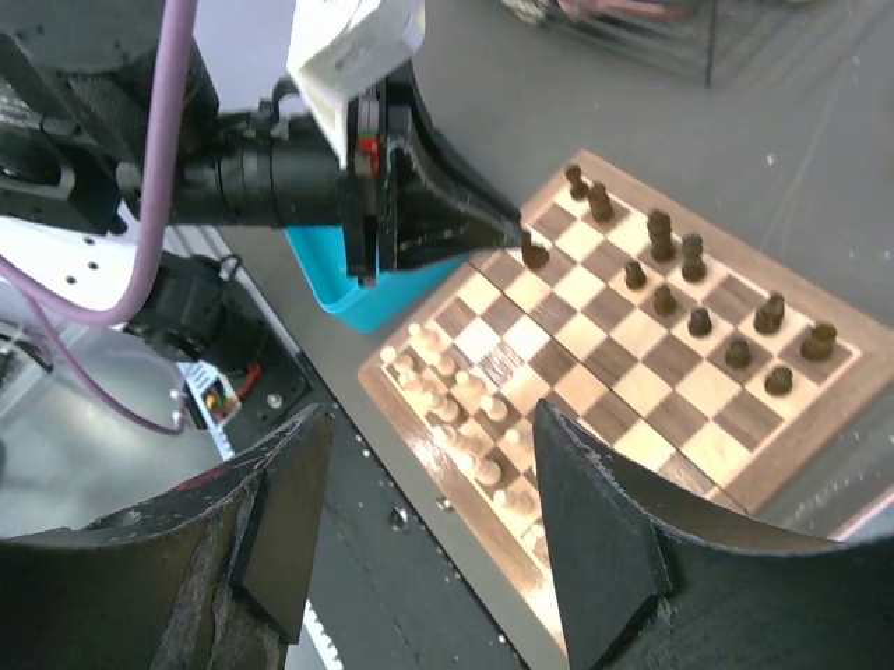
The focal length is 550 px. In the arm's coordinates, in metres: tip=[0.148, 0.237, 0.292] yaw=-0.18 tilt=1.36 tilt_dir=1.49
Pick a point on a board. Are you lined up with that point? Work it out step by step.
Board: pixel (560, 334)
Where the gripper would land if lowered vertically: (599, 534)
Error right in the image ≈ -0.008 m
Error up in the image ≈ 0.145 m
Image right, in the arm's axes = (cos(yaw), sin(yaw)) = (cos(-0.18), sin(-0.18)) = (0.984, -0.179)
Image up, in the arm's axes = (-sin(yaw), cos(yaw)) = (0.179, 0.984)
Move = error right * image right + error up * image up = -0.008 * (0.984, -0.179) + 0.145 * (0.179, 0.984) = (0.018, 0.144) m
Goal = tip + move = (0.148, 0.237) + (0.018, 0.144) = (0.166, 0.381) m
Length of the move = sqrt(0.018^2 + 0.144^2) = 0.145 m
Lined up (within 0.02 m)? 0.145 >= 0.02, so no
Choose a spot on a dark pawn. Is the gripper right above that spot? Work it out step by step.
Dark pawn: pixel (700, 320)
Where the gripper would land if lowered vertically: (599, 534)
Error right in the image ≈ 0.090 m
Error up in the image ≈ 0.128 m
Image right, in the arm's axes = (cos(yaw), sin(yaw)) = (cos(-0.18), sin(-0.18)) = (0.984, -0.179)
Image up, in the arm's axes = (-sin(yaw), cos(yaw)) = (0.179, 0.984)
Move = error right * image right + error up * image up = 0.090 * (0.984, -0.179) + 0.128 * (0.179, 0.984) = (0.111, 0.110) m
Goal = tip + move = (0.148, 0.237) + (0.111, 0.110) = (0.259, 0.347) m
Length of the move = sqrt(0.111^2 + 0.110^2) = 0.156 m
Lined up (within 0.02 m)? 0.156 >= 0.02, so no
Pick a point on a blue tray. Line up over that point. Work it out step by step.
Blue tray: pixel (365, 310)
Where the gripper would land if lowered vertically: (599, 534)
Error right in the image ≈ -0.184 m
Error up in the image ≈ 0.203 m
Image right, in the arm's axes = (cos(yaw), sin(yaw)) = (cos(-0.18), sin(-0.18)) = (0.984, -0.179)
Image up, in the arm's axes = (-sin(yaw), cos(yaw)) = (0.179, 0.984)
Move = error right * image right + error up * image up = -0.184 * (0.984, -0.179) + 0.203 * (0.179, 0.984) = (-0.145, 0.233) m
Goal = tip + move = (0.148, 0.237) + (-0.145, 0.233) = (0.003, 0.470) m
Length of the move = sqrt((-0.145)^2 + 0.233^2) = 0.274 m
Lined up before the move (within 0.02 m)? 0.274 >= 0.02, so no
